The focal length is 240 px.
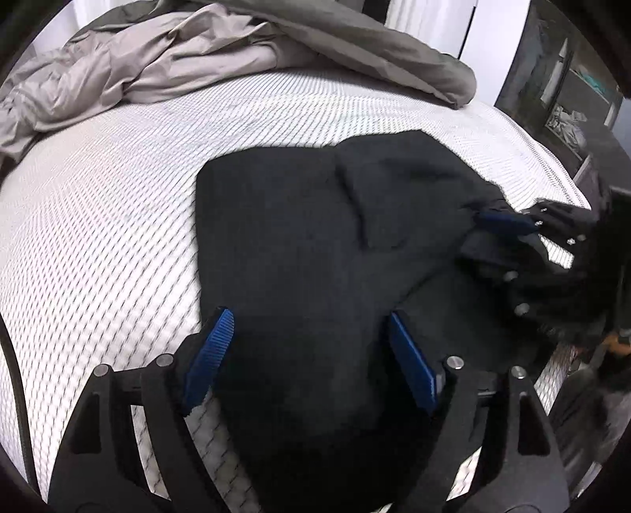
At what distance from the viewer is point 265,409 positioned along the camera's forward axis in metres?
0.096

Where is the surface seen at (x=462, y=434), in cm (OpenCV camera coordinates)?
(3.8, 4.6, 3.9)

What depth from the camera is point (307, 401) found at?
97 mm

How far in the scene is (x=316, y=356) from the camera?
0.348 ft

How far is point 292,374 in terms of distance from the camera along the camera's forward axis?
10.3 cm

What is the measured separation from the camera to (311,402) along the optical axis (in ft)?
0.318

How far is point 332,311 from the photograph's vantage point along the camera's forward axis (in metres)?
0.118

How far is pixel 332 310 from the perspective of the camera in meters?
0.118

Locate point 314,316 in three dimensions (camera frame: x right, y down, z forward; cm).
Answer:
(0.2, 3.2, 11.6)

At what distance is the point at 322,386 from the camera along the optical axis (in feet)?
0.328

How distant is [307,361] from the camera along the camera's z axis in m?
0.105
